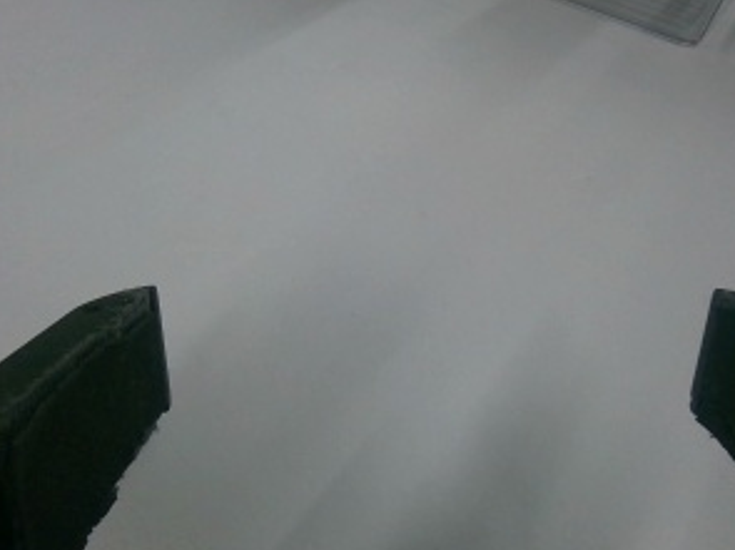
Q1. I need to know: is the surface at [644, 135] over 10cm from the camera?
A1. Yes.

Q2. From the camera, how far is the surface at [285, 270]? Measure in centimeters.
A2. Roughly 18.8cm.

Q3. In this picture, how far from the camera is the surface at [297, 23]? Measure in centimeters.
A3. Roughly 28.9cm.

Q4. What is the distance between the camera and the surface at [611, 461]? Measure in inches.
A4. Roughly 5.9in.

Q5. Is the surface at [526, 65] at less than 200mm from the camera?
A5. No.

